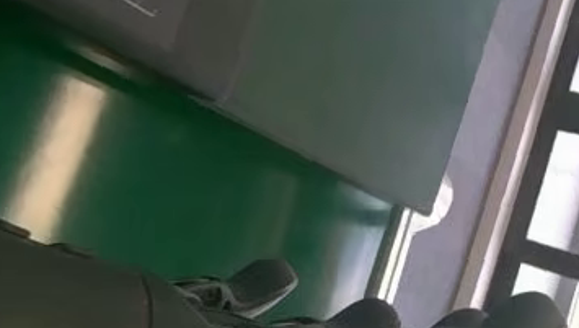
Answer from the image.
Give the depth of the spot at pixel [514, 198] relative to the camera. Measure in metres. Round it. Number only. 1.91
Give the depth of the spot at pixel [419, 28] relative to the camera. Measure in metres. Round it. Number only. 0.41
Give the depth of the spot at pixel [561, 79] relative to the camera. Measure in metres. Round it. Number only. 1.86
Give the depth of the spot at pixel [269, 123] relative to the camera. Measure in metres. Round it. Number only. 0.32
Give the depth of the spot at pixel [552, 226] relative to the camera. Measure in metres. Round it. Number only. 1.93
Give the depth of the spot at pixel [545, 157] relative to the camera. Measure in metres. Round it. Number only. 1.91
